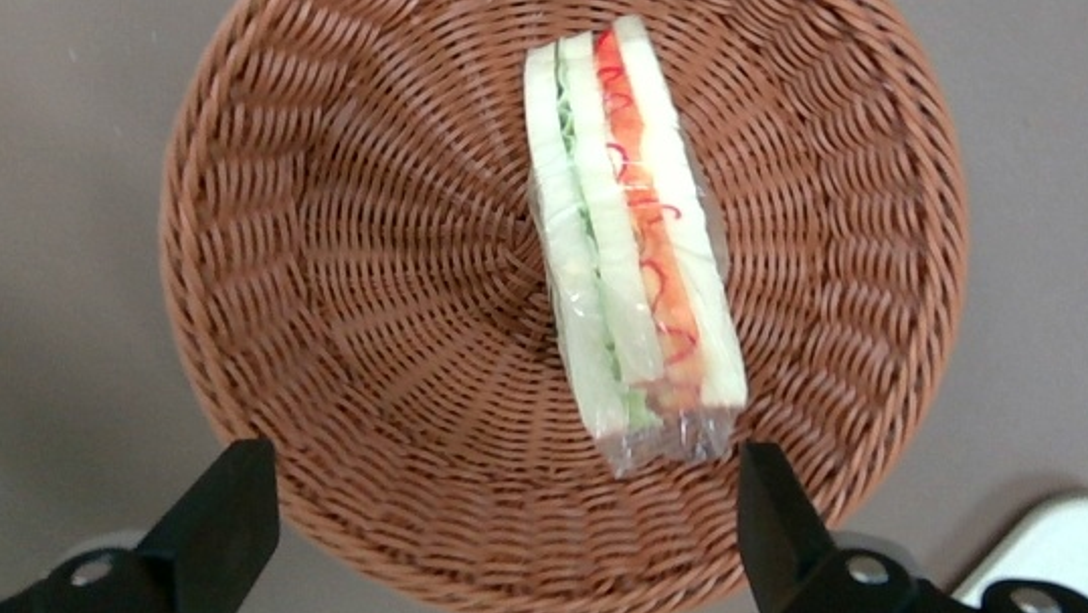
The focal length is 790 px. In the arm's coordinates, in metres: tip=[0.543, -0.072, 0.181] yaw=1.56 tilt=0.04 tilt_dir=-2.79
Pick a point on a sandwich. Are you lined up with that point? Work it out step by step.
Sandwich: pixel (625, 247)
Where the gripper would land: (545, 283)
Offset right in the picture: about 0.028 m
Offset up in the picture: about 0.030 m
Picture right, in the arm's axes = (cos(yaw), sin(yaw)) = (cos(1.56), sin(1.56)) = (0.011, 1.000)
Picture up, in the arm's axes = (-sin(yaw), cos(yaw)) = (-1.000, 0.011)
Move = offset right * picture right + offset up * picture up = 0.028 * (0.011, 1.000) + 0.030 * (-1.000, 0.011) = (-0.030, 0.028) m
New position = tip + move = (0.543, -0.072) + (-0.030, 0.028) = (0.513, -0.044) m
Length of the move = sqrt((-0.030)^2 + 0.028^2) = 0.041 m
Lined up (within 0.02 m)? 0.041 >= 0.02, so no
